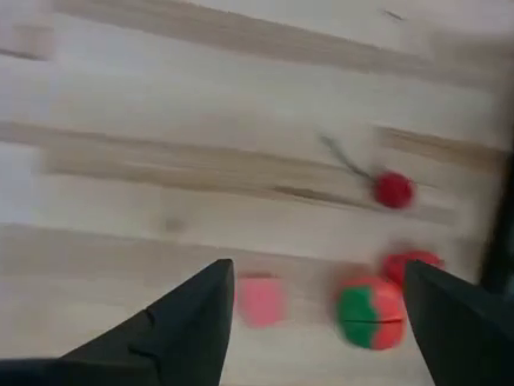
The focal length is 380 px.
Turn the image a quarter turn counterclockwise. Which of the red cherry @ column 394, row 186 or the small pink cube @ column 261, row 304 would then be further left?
the red cherry
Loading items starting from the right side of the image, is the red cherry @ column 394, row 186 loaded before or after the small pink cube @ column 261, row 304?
before
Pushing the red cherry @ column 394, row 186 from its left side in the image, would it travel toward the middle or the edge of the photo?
the edge
